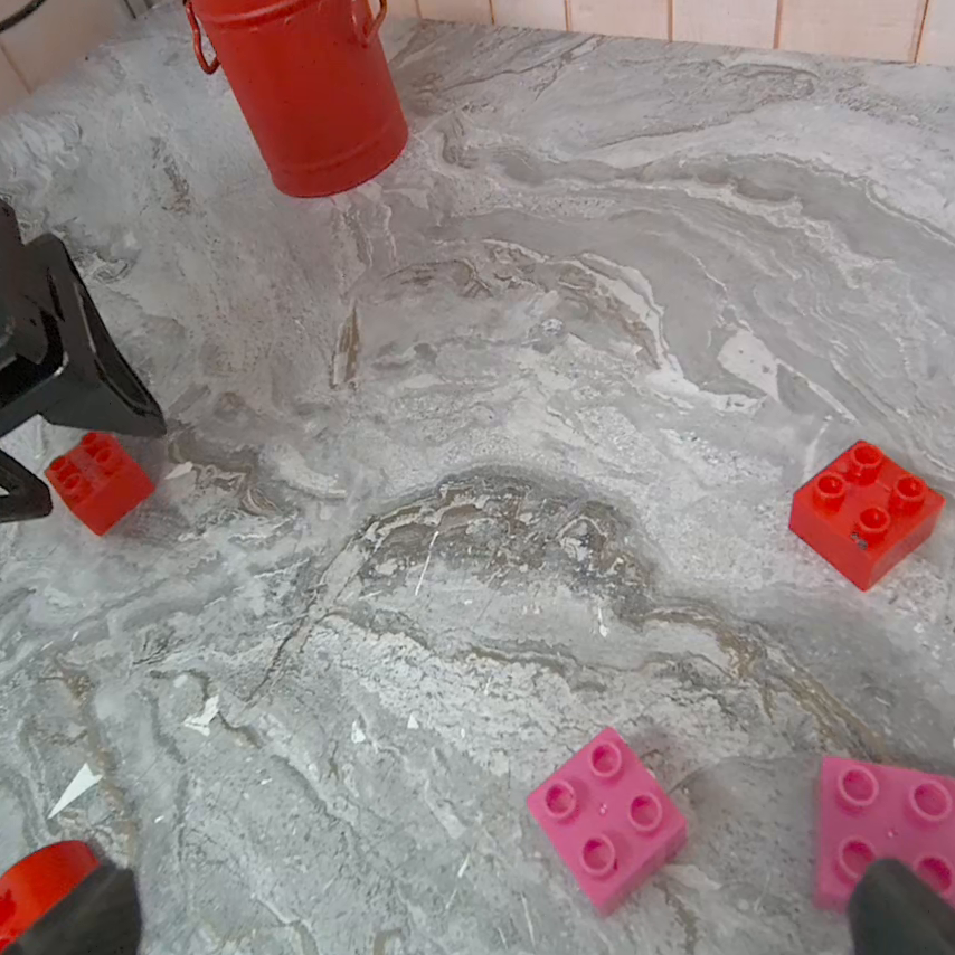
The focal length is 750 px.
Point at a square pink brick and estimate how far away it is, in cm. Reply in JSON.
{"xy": [606, 813], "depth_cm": 20.6}
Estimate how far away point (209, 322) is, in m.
0.418
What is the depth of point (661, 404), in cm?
30.9
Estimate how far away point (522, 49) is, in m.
0.515
